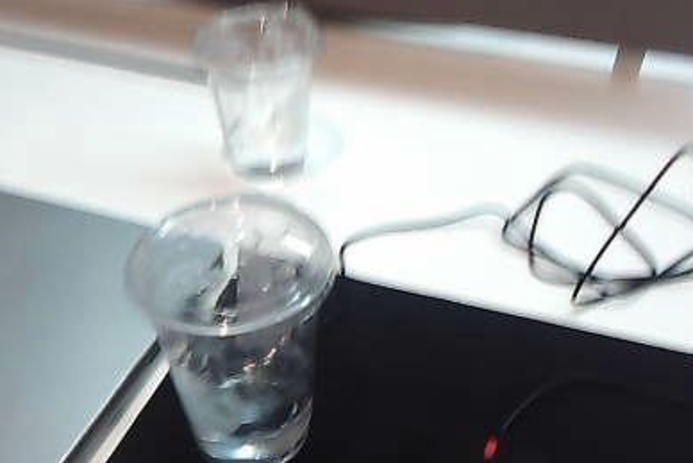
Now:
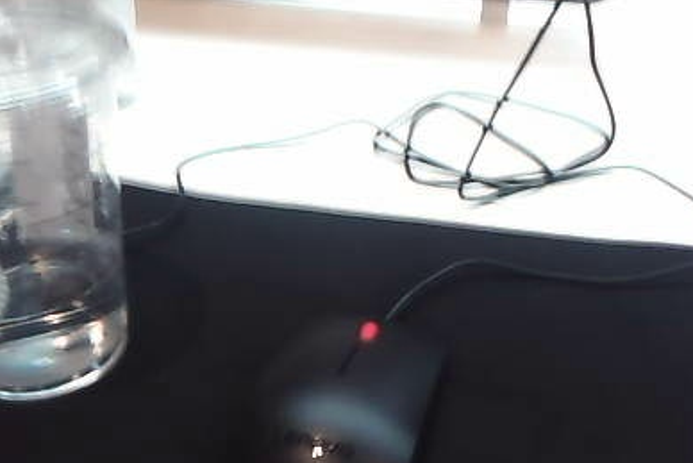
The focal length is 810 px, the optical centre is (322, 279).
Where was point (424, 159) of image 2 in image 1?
[546, 255]
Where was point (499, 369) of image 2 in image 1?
out of view
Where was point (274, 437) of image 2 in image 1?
out of view
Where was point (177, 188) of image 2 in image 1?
[341, 270]
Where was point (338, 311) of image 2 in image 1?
[467, 411]
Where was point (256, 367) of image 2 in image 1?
[405, 459]
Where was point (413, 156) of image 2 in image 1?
[537, 252]
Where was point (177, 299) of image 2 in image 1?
[345, 388]
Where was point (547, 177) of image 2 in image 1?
[651, 276]
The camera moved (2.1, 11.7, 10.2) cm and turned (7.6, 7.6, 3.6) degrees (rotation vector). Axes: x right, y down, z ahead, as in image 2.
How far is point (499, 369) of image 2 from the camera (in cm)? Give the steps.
In image 1: out of view, so can't triangulate
Depth ≈ 31.8 cm
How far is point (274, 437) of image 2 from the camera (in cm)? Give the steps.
In image 1: out of view, so can't triangulate
Depth ≈ 25.3 cm
